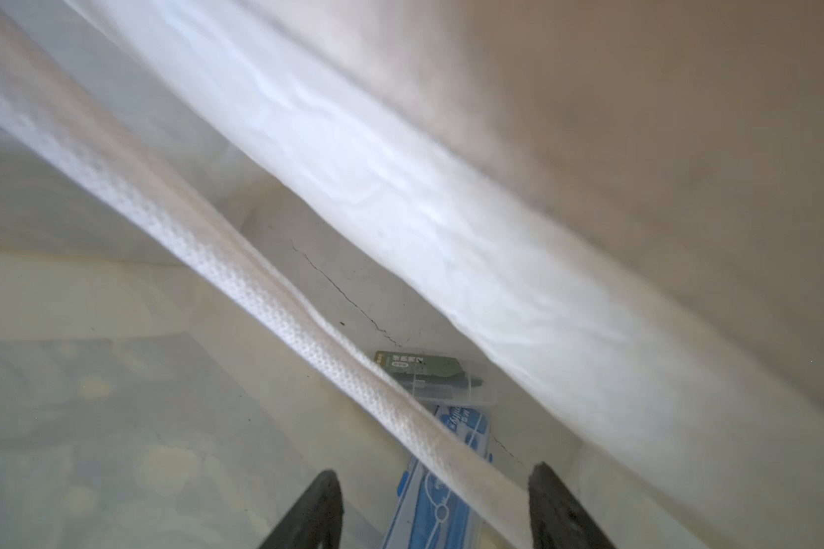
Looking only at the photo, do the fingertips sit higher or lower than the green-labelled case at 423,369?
lower
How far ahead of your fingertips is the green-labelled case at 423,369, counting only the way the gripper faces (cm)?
15.4 centimetres
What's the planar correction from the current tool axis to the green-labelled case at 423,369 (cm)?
0.9 centimetres left; 8.3 centimetres down
